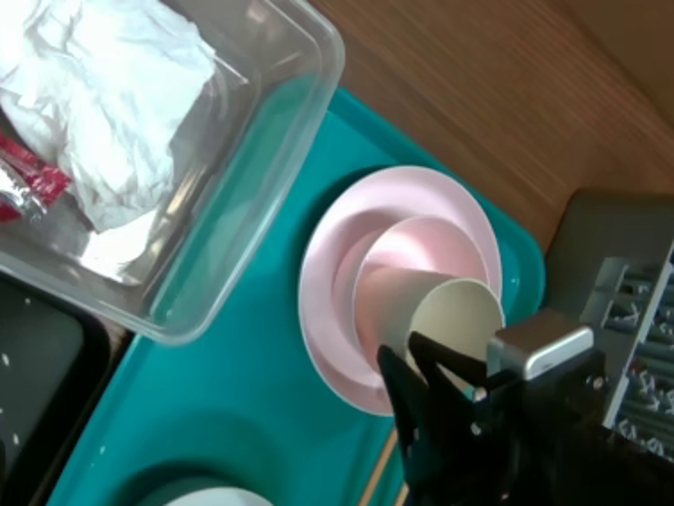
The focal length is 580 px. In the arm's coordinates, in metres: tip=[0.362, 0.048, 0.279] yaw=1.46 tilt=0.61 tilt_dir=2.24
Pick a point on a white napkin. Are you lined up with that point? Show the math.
White napkin: pixel (92, 59)
Going straight down, the gripper lands at: (94, 294)
Error right in the image ≈ 0.007 m
Error up in the image ≈ 0.123 m
Image right, in the arm's axes = (cos(yaw), sin(yaw)) = (cos(1.46), sin(1.46)) = (0.111, 0.994)
Image up, in the arm's axes = (-sin(yaw), cos(yaw)) = (-0.994, 0.111)
Move = error right · image right + error up · image up = 0.007 · (0.111, 0.994) + 0.123 · (-0.994, 0.111) = (-0.121, 0.021) m
Goal = tip + move = (0.362, 0.048) + (-0.121, 0.021) = (0.241, 0.069) m
Length of the move = √((-0.121)² + 0.021²) = 0.123 m
Lined up (within 0.02 m)? 0.123 ≥ 0.02, so no
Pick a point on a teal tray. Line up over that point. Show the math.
Teal tray: pixel (219, 406)
Going straight down, the gripper lands at: (94, 294)
Error right in the image ≈ 0.095 m
Error up in the image ≈ -0.093 m
Image right, in the arm's axes = (cos(yaw), sin(yaw)) = (cos(1.46), sin(1.46)) = (0.111, 0.994)
Image up, in the arm's axes = (-sin(yaw), cos(yaw)) = (-0.994, 0.111)
Move = error right · image right + error up · image up = 0.095 · (0.111, 0.994) + (-0.093) · (-0.994, 0.111) = (0.103, 0.084) m
Goal = tip + move = (0.362, 0.048) + (0.103, 0.084) = (0.465, 0.132) m
Length of the move = √(0.103² + 0.084²) = 0.133 m
Already lined up (within 0.02 m)? 0.133 ≥ 0.02, so no
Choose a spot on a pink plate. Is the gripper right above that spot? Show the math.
Pink plate: pixel (406, 192)
Going straight down, the gripper lands at: (94, 294)
Error right in the image ≈ 0.236 m
Error up in the image ≈ 0.056 m
Image right, in the arm's axes = (cos(yaw), sin(yaw)) = (cos(1.46), sin(1.46)) = (0.111, 0.994)
Image up, in the arm's axes = (-sin(yaw), cos(yaw)) = (-0.994, 0.111)
Move = error right · image right + error up · image up = 0.236 · (0.111, 0.994) + 0.056 · (-0.994, 0.111) = (-0.029, 0.241) m
Goal = tip + move = (0.362, 0.048) + (-0.029, 0.241) = (0.333, 0.289) m
Length of the move = √((-0.029)² + 0.241²) = 0.243 m
Lined up (within 0.02 m)? 0.243 ≥ 0.02, so no
